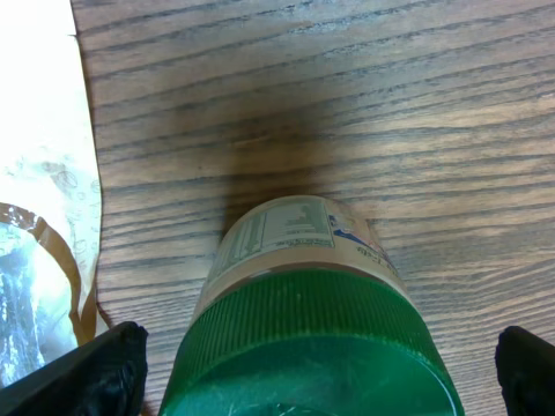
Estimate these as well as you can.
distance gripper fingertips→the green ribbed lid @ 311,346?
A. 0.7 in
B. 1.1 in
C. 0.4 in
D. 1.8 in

B

